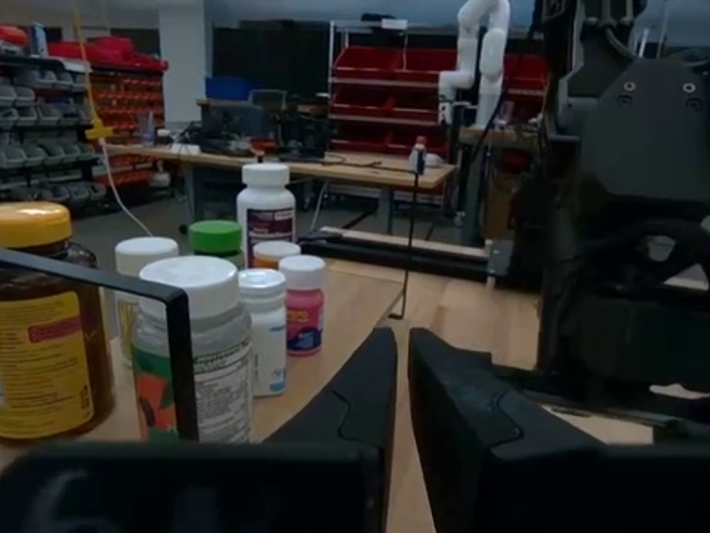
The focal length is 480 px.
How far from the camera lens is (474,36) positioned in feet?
7.239

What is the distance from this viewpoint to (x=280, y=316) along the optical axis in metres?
0.340

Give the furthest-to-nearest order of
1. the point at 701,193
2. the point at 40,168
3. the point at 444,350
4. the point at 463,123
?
the point at 40,168, the point at 463,123, the point at 701,193, the point at 444,350

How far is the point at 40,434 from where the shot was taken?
0.283 meters

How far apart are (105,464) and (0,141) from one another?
443.7cm

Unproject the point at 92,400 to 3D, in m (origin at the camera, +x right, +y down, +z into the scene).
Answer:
(-0.163, 0.083, 0.298)

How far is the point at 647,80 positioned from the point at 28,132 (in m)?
4.383

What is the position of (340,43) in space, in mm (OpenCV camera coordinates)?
(-118, -1897, 4085)

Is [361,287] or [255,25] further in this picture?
[255,25]

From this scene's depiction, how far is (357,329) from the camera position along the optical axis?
1.543 feet

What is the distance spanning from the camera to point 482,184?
2.652m

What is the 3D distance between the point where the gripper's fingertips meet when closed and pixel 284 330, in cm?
24.7

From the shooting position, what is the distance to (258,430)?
31.7cm

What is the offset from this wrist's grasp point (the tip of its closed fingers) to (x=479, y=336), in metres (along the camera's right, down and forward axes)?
(0.136, 0.063, 0.455)

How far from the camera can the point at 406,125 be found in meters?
3.706

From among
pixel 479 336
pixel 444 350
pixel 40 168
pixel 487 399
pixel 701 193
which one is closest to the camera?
pixel 487 399

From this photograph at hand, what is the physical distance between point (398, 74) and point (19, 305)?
12.783ft

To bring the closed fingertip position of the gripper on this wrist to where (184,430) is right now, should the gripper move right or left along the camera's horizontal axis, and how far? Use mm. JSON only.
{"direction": "left", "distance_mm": 81}

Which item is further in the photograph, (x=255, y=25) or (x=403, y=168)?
(x=255, y=25)

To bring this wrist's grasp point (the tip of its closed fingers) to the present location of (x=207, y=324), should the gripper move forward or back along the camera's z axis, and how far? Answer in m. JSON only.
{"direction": "forward", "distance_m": 0.132}

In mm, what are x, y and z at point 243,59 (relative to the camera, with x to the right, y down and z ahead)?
(-1005, -1861, 4336)

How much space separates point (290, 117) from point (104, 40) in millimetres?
2016

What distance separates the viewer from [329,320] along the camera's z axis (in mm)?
486

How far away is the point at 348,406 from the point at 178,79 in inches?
195.36

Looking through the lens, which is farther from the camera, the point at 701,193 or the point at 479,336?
the point at 479,336

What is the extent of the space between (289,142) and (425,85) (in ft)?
4.920

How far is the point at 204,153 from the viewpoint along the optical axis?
2.469 metres
